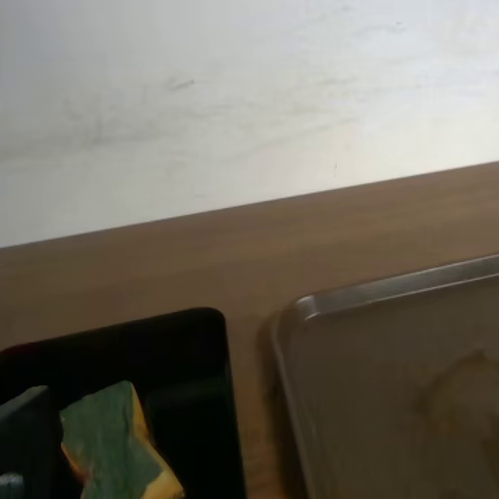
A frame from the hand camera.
Operator: Forward gap along the approach axis between gripper tips and the small black tray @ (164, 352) in cm? Round it. Leave out the unit.
Robot: 21
Operator: how far is the small black tray off the gripper centerline, left or right in cm? Round it.
Robot: left by 9
